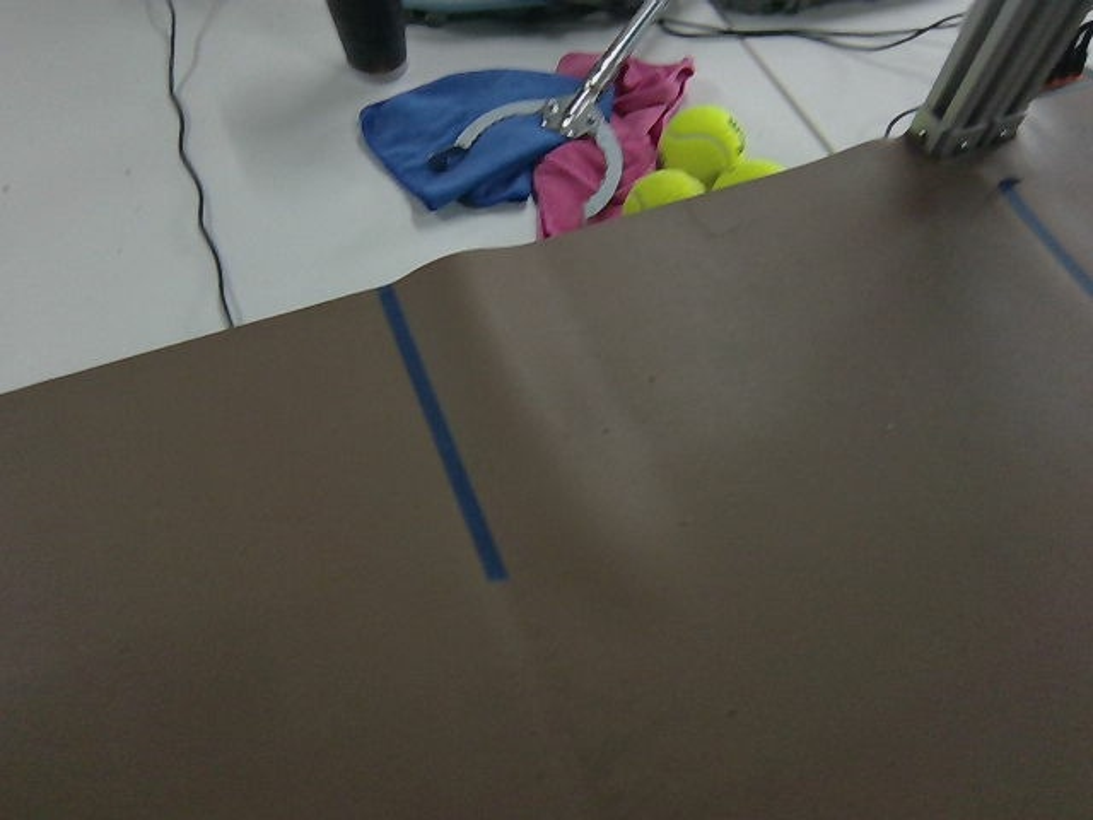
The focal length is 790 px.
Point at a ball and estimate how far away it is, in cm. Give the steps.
Location: (704, 137)
Edge pixels: (668, 125), (738, 158)
Size in the image = √((738 - 668)² + (158 - 125)²) = 77 px
True size ≈ 7.1 cm
Distance = focal length × true size / size in the image = 790 × 7.1 / 77 = 72.8 cm
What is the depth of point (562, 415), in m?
0.449
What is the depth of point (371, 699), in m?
0.366
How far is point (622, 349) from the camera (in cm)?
47.5
